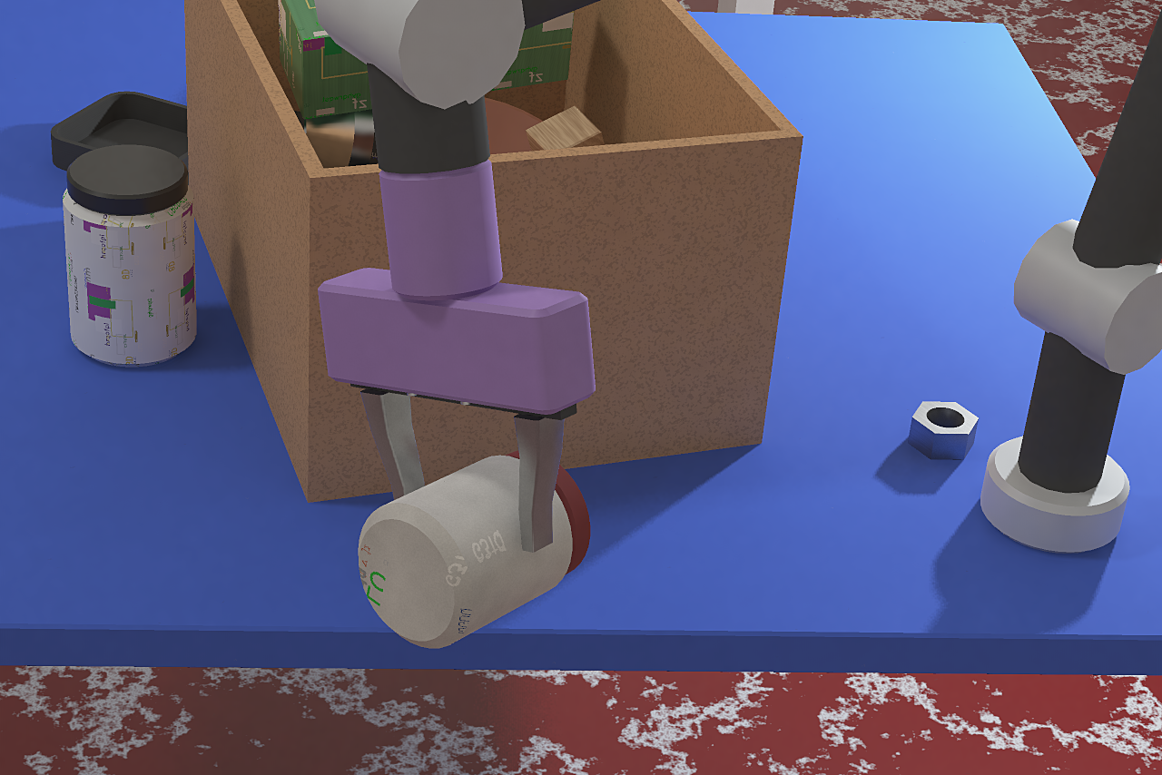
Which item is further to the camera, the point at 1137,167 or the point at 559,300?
the point at 1137,167

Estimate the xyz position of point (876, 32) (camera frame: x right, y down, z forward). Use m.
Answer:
(0.273, -0.329, 2.045)

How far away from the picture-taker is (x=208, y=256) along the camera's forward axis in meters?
1.595

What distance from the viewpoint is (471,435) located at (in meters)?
1.357

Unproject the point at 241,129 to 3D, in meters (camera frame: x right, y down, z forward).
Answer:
(-0.218, -0.165, 1.416)

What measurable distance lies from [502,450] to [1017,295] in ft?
1.072

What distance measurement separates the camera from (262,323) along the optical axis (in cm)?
142.1

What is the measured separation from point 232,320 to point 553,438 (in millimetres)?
550

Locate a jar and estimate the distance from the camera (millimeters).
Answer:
(130, 255), 1410 millimeters

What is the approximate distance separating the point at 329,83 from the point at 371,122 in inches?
1.78

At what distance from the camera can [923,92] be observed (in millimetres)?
1936

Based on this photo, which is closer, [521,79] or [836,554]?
[836,554]

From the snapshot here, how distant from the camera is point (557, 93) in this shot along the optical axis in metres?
1.701

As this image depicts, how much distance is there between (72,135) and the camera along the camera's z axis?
1720 millimetres

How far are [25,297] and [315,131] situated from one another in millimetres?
231

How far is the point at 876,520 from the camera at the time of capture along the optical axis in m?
1.371

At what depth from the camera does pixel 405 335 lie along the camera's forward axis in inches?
40.81

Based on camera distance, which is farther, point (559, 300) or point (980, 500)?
point (980, 500)
